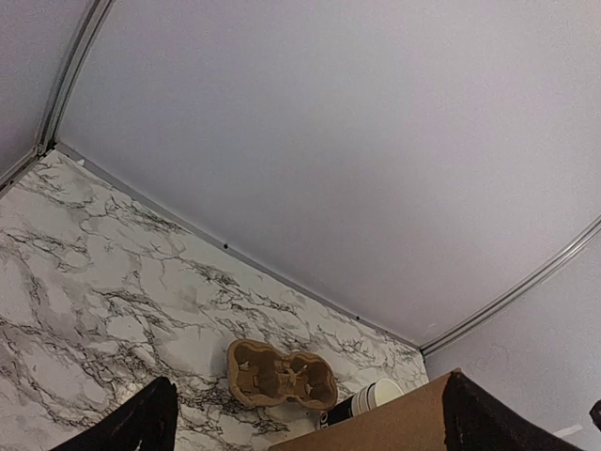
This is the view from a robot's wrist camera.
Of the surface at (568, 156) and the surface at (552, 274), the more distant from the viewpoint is the surface at (552, 274).
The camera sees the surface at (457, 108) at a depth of 499 millimeters.
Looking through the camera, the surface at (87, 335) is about 321 millimeters away.
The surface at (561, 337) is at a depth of 651 millimeters.
